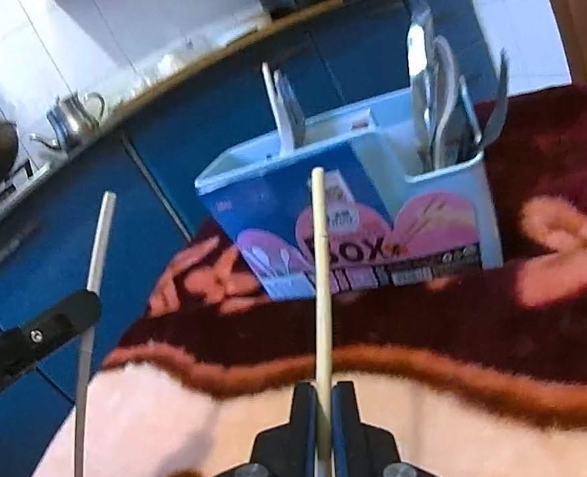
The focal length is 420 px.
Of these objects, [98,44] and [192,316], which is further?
[98,44]

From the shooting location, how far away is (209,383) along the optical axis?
27.4 cm

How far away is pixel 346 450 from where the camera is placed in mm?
83

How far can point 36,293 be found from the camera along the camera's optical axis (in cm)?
60.9

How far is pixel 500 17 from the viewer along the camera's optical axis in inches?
46.10

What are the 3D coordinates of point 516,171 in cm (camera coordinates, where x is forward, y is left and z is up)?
(31.5, -18.8, 6.2)

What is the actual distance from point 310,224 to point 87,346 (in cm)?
14.6

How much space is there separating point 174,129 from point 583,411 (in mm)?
732

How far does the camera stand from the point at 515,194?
29.0 centimetres

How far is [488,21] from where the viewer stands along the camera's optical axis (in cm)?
121.5

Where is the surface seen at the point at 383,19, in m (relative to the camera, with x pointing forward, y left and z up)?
(0.975, -0.224, 0.586)

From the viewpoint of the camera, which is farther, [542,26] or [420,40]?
[542,26]

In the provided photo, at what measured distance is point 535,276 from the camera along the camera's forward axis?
0.212 meters

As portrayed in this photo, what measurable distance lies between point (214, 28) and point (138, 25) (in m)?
0.259

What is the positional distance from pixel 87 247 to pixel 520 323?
66.5cm

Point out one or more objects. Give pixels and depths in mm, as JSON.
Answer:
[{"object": "pale wooden chopstick", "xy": [322, 279], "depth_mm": 137}]

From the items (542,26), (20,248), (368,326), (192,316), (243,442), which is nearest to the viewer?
(243,442)

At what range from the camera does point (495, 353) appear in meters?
0.187
